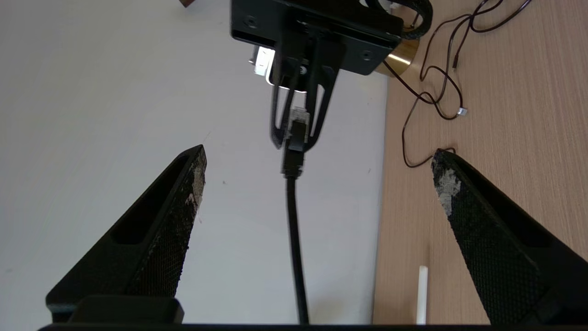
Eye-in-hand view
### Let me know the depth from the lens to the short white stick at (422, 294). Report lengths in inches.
about 16.6 in

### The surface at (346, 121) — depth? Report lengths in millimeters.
about 658 mm

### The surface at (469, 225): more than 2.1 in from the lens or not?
yes

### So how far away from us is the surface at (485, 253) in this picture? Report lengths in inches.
about 3.3 in

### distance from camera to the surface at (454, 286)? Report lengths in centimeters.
about 39.9 cm

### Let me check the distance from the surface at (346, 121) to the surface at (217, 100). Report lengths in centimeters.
about 27.7 cm

